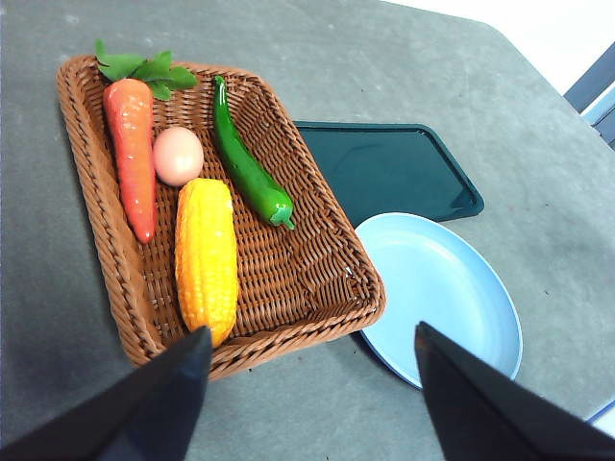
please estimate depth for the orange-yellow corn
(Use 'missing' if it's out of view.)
approximately 12.3 inches
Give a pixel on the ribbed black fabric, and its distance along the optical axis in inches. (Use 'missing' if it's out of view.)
missing
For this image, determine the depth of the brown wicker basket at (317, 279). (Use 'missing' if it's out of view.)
approximately 15.0 inches
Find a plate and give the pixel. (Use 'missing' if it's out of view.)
(442, 293)
